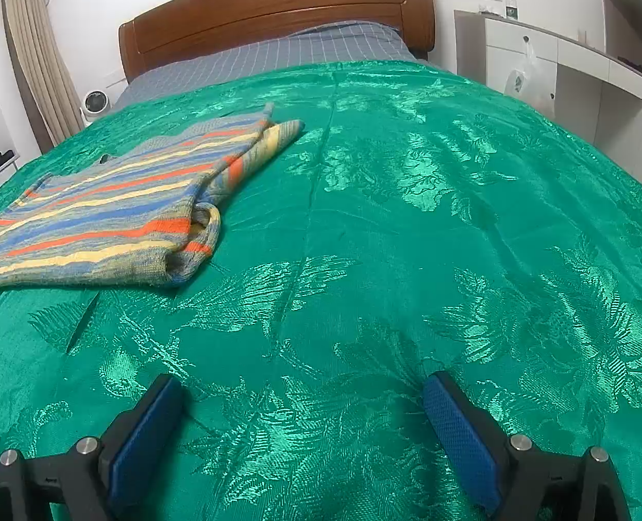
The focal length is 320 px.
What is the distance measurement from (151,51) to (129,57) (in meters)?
0.190

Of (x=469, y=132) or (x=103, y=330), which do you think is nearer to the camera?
(x=103, y=330)

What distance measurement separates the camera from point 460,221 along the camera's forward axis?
0.152m

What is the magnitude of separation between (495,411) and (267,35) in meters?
1.815

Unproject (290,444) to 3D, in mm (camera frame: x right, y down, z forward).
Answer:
(-8, 53, 82)

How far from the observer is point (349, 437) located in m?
0.082

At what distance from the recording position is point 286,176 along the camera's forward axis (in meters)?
0.206

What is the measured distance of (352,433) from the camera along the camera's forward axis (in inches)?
3.27

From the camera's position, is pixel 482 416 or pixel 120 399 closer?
pixel 482 416

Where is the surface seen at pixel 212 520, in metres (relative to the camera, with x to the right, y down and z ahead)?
(-0.030, 0.072, 0.063)

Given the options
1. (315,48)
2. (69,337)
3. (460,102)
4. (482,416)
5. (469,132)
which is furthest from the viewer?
(315,48)

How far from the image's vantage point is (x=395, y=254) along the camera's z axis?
138mm

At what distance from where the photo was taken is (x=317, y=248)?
146 mm

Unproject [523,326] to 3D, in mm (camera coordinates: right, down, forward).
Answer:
(78, 23, 103)

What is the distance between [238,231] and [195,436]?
0.108 metres

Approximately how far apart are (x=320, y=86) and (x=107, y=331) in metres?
0.498

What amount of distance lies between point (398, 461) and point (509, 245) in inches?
4.41

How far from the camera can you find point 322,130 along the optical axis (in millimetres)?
277

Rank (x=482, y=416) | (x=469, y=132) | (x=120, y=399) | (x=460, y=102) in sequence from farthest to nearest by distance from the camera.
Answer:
(x=460, y=102)
(x=469, y=132)
(x=120, y=399)
(x=482, y=416)

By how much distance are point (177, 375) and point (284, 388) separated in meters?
0.041

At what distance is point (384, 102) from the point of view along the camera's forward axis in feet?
1.132

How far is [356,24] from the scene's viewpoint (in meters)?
1.241

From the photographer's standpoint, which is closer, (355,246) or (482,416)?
(482,416)
